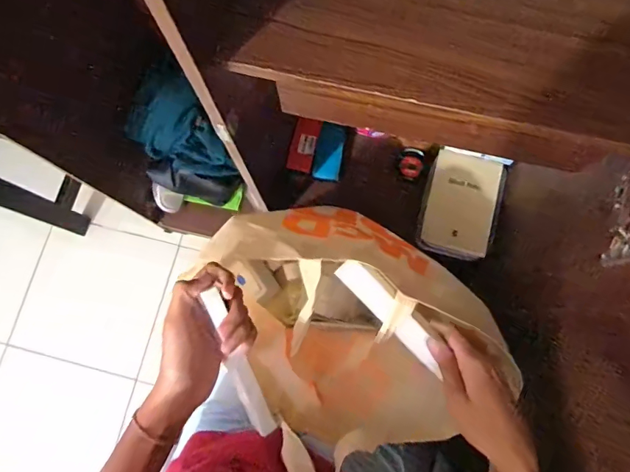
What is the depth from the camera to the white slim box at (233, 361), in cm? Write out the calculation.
Edge pixels: (207, 289), (267, 435)
True size parallel to the image plane ≈ 15.2 cm
Apparent size = √((267 - 207)² + (435 - 289)²) = 158 px
Focal length ≈ 420 px
Depth = focal length · true size / apparent size = 420 · 15.2 / 158 = 40.4 cm
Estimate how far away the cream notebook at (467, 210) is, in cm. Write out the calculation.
Edge pixels: (473, 152), (449, 256)
True size parallel to the image plane ≈ 17.4 cm
Apparent size = √((473 - 449)² + (256 - 152)²) = 107 px
Depth = focal length · true size / apparent size = 420 · 17.4 / 107 = 68.3 cm
